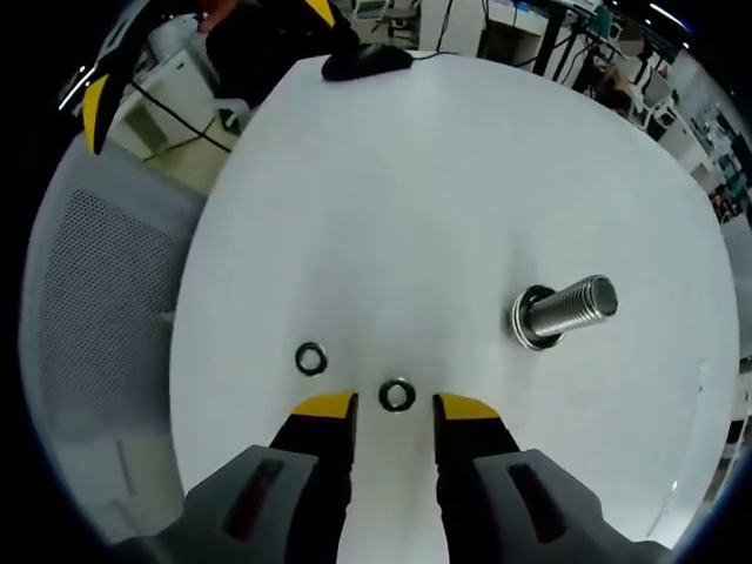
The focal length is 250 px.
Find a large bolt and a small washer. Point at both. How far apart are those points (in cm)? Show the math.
Large bolt: at (544, 314), depth ≈ 10.0 cm
Small washer: at (397, 384), depth ≈ 12.4 cm
Offset across the image ≈ 7.9 cm
Depth offset = 12.4 − 10.0 = 2.4 cm
Total distance = √(offset across the image² + depth offset²) = √(7.9² + 2.4²) = 8.3 cm
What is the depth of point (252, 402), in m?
0.122
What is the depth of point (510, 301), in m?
0.134
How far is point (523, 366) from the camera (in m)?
0.123
